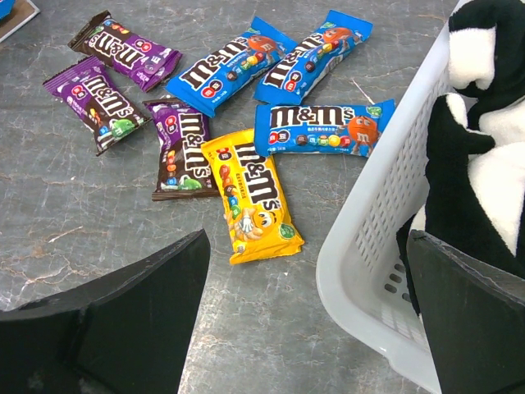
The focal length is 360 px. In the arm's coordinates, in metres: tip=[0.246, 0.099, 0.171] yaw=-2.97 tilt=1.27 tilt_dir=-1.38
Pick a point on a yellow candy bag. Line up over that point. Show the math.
Yellow candy bag: at (265, 237)
Where the gripper would land: (315, 265)
Gap right in the picture ≈ -0.046 m
Gap up in the picture ≈ 0.040 m
Picture right, in the arm's axes = (cos(yaw), sin(yaw)) = (cos(-2.97), sin(-2.97)) = (-0.985, -0.171)
Picture up, in the arm's axes = (-sin(yaw), cos(yaw)) = (0.171, -0.985)
Move = gap right × picture right + gap up × picture up = -0.046 × (-0.985, -0.171) + 0.040 × (0.171, -0.985) = (0.052, -0.032) m
Target = tip + move = (0.246, 0.099) + (0.052, -0.032) = (0.298, 0.067) m
Length of the move = √(0.052² + (-0.032)²) = 0.061 m
Lined up already (within 0.02 m)? 0.061 ≥ 0.02, so no
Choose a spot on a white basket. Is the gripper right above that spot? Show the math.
White basket: at (398, 180)
Where the gripper would land: (315, 265)
Gap right in the picture ≈ 0.058 m
Gap up in the picture ≈ 0.068 m
Picture right, in the arm's axes = (cos(yaw), sin(yaw)) = (cos(-2.97), sin(-2.97)) = (-0.985, -0.171)
Picture up, in the arm's axes = (-sin(yaw), cos(yaw)) = (0.171, -0.985)
Move = gap right × picture right + gap up × picture up = 0.058 × (-0.985, -0.171) + 0.068 × (0.171, -0.985) = (-0.046, -0.077) m
Target = tip + move = (0.246, 0.099) + (-0.046, -0.077) = (0.200, 0.022) m
Length of the move = √((-0.046)² + (-0.077)²) = 0.090 m
Lined up (within 0.02 m)? 0.090 ≥ 0.02, so no
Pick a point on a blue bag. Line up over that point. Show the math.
Blue bag: at (224, 71)
Where the gripper would land: (315, 265)
Gap right in the picture ≈ -0.094 m
Gap up in the picture ≈ 0.210 m
Picture right, in the arm's axes = (cos(yaw), sin(yaw)) = (cos(-2.97), sin(-2.97)) = (-0.985, -0.171)
Picture up, in the arm's axes = (-sin(yaw), cos(yaw)) = (0.171, -0.985)
Move = gap right × picture right + gap up × picture up = -0.094 × (-0.985, -0.171) + 0.210 × (0.171, -0.985) = (0.129, -0.191) m
Target = tip + move = (0.246, 0.099) + (0.129, -0.191) = (0.375, -0.092) m
Length of the move = √(0.129² + (-0.191)²) = 0.230 m
Lined up already (within 0.02 m)? 0.230 ≥ 0.02, so no
